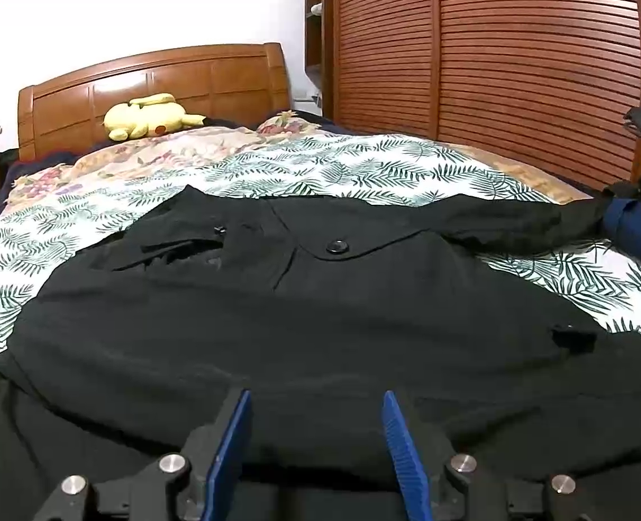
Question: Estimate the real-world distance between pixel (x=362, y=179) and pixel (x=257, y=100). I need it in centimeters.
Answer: 134.5

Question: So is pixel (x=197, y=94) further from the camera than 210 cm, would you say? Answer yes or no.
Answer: no

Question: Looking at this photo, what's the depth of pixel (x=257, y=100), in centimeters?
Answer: 169.6

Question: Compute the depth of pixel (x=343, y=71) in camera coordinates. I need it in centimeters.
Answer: 145.6

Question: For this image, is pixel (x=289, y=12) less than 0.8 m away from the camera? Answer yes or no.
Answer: no

